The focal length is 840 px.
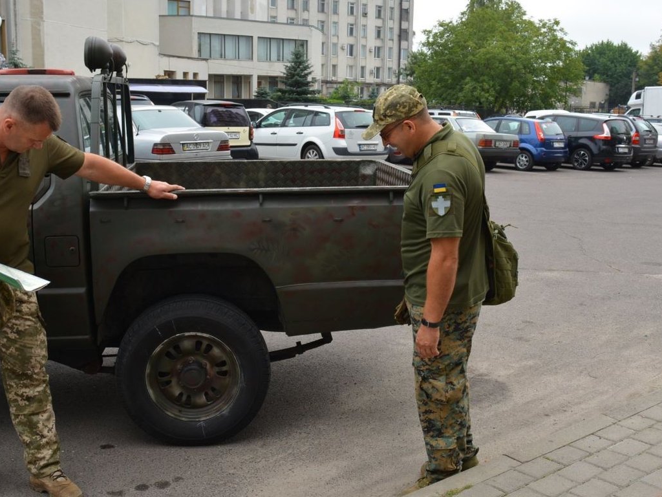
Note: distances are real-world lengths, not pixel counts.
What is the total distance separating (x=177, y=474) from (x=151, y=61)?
187ft

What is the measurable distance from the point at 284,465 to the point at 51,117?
2.06 metres

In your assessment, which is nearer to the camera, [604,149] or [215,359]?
[215,359]

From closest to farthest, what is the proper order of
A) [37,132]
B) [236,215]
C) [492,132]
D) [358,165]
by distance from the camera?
[37,132], [236,215], [358,165], [492,132]

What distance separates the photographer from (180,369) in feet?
14.4

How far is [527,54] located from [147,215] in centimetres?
5128

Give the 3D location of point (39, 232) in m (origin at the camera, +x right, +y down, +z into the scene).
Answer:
(-1.46, -0.08, 4.16)

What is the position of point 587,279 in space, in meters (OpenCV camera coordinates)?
(2.71, 0.32, 8.96)

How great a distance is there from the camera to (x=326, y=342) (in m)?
5.13

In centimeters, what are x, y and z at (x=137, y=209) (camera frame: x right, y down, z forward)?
(-98, -20, 420)

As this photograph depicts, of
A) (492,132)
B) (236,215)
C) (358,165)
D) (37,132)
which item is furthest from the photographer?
(492,132)

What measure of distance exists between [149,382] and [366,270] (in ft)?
4.21

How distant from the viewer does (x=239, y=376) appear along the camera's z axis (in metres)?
4.41

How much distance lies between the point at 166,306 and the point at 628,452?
94.5 inches

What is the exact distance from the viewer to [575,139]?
25.6 meters

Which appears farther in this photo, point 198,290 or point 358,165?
point 358,165

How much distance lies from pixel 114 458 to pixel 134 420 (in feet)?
0.70

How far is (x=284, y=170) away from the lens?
579 cm

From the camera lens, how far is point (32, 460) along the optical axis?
388cm

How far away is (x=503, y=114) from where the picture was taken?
54.9m

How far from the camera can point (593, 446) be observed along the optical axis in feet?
13.5

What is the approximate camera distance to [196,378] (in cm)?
441

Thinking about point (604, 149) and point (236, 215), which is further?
point (604, 149)
